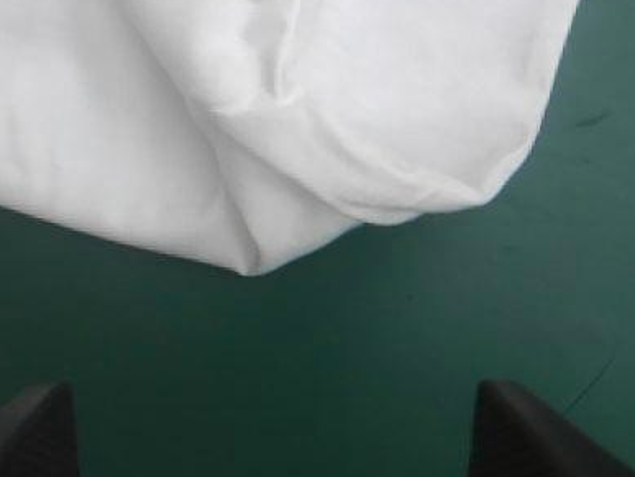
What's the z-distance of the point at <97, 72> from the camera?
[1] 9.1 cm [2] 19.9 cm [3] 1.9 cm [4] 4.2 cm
2

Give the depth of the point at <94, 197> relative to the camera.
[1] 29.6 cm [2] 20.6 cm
2

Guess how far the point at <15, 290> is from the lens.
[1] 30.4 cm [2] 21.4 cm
2

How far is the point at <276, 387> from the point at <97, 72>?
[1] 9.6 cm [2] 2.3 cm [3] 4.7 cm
1

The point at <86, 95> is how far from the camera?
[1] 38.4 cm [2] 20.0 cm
2

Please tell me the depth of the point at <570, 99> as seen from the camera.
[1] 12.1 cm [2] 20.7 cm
2

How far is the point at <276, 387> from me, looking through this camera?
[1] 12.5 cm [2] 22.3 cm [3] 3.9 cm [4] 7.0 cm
2

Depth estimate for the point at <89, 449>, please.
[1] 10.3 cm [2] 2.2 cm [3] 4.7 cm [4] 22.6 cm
4

